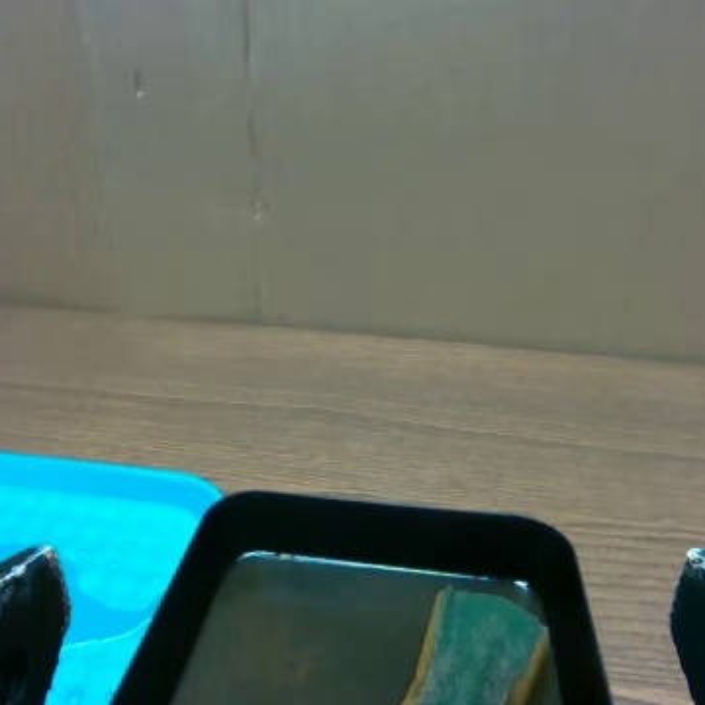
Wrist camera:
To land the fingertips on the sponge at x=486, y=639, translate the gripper 2.0 in right, 6.1 in down and 4.9 in forward.
